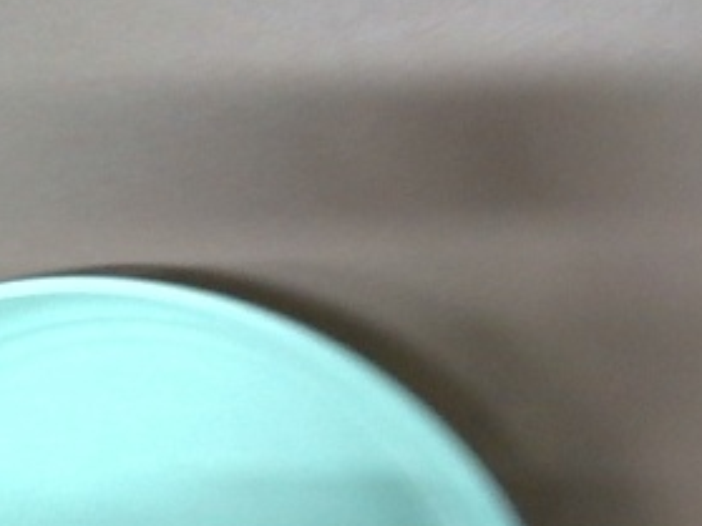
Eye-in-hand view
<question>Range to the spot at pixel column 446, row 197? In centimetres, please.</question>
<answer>21.4 cm</answer>
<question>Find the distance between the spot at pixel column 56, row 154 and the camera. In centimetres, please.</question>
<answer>22.5 cm</answer>
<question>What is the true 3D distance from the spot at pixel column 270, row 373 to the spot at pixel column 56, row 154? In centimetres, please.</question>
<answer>6.8 cm</answer>
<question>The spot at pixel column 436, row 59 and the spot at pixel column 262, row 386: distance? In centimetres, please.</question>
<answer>8.1 cm</answer>
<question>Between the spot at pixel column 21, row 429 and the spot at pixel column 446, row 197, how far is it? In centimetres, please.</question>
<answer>11.4 cm</answer>
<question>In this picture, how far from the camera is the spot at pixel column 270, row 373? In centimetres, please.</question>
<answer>21.9 cm</answer>
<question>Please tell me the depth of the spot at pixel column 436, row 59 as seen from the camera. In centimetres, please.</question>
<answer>20.8 cm</answer>
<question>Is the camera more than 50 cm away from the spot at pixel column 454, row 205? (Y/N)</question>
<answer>N</answer>
